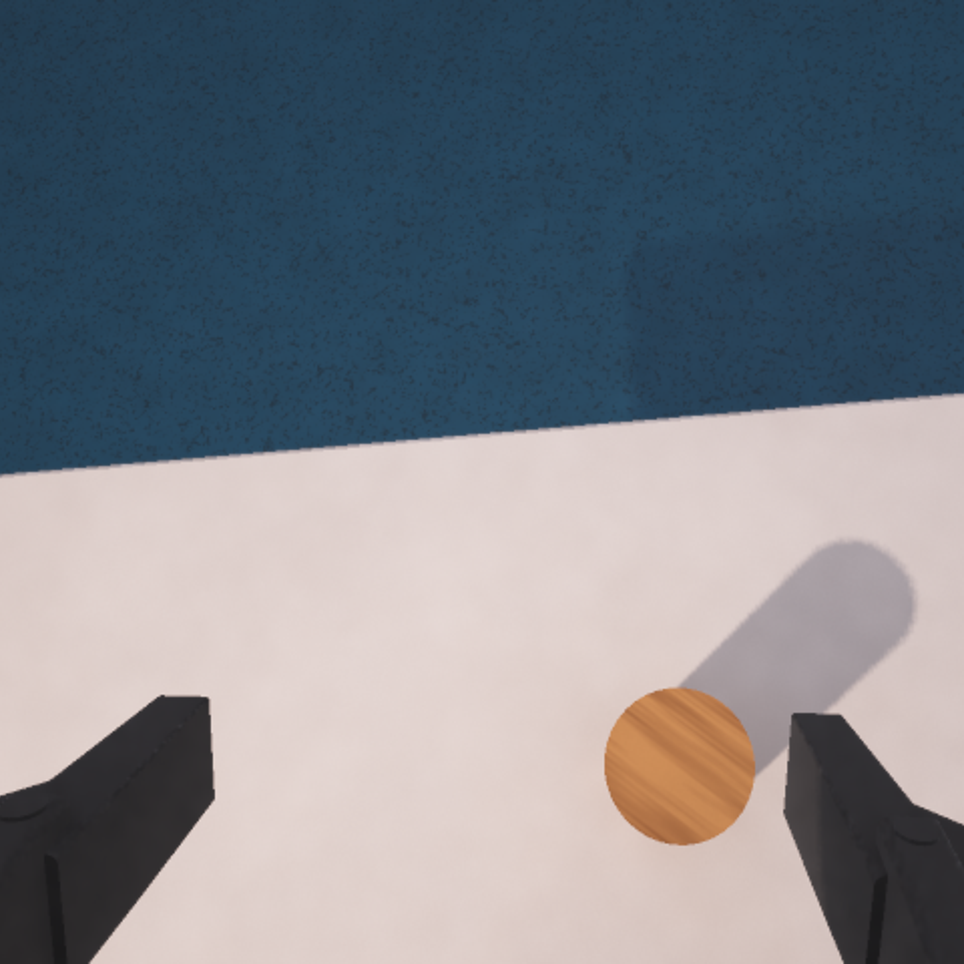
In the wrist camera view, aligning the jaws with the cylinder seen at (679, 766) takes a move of 0.034 m right and 0.042 m down.
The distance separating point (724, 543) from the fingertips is 0.181 m.
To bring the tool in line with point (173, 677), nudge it left.
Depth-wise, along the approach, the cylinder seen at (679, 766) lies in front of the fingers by 0.073 m.
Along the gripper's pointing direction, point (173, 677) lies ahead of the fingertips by 0.167 m.
